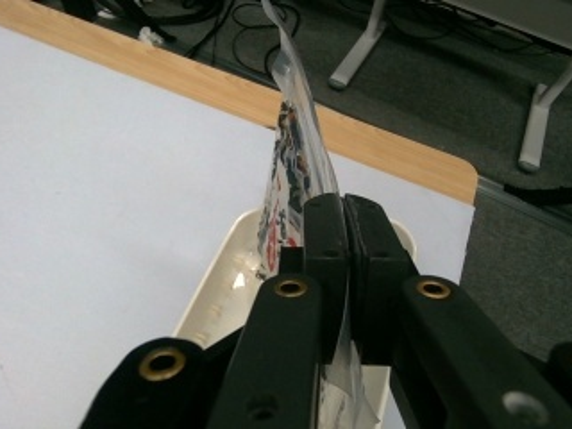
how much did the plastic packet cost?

can't tell from the photo

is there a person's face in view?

no, there isn't

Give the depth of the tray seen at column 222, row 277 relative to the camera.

32.8 cm

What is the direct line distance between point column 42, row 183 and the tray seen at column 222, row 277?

21.7 cm

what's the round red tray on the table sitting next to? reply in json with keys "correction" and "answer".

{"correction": "the tray isn't round and red, it's a cream one with straight sides and rounded corners", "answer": "it's beneath the gripper and the plastic packet"}

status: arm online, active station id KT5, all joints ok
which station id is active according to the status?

the active station id is KT5.

